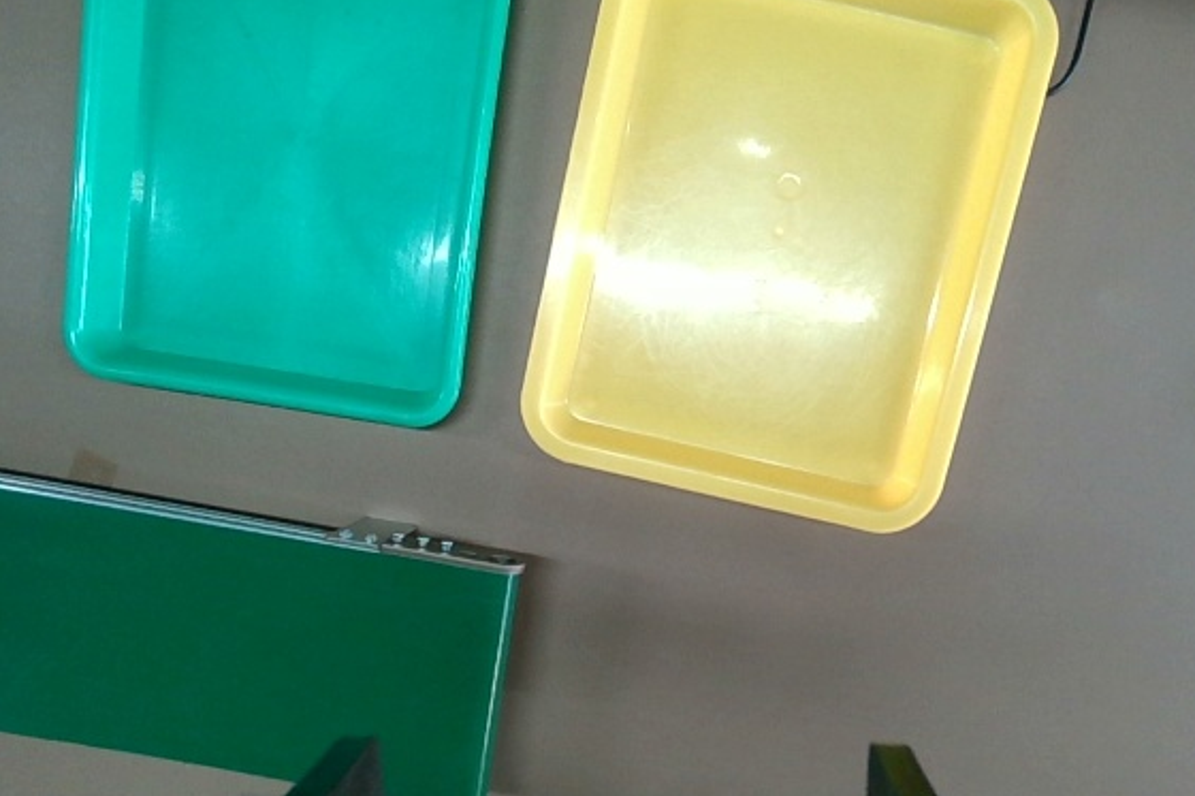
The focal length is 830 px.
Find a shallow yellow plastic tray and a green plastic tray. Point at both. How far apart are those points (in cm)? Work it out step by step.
Shallow yellow plastic tray: pixel (805, 129), depth ≈ 51.0 cm
Green plastic tray: pixel (289, 101), depth ≈ 51.6 cm
Offset in the image plane ≈ 32.5 cm
Depth offset = 51.6 − 51.0 = 0.6 cm
Total distance = √(offset in the image plane² + depth offset²) = √(32.5² + 0.6²) = 32.5 cm
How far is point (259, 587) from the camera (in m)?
0.48
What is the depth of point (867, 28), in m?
0.50
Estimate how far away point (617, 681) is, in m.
0.56
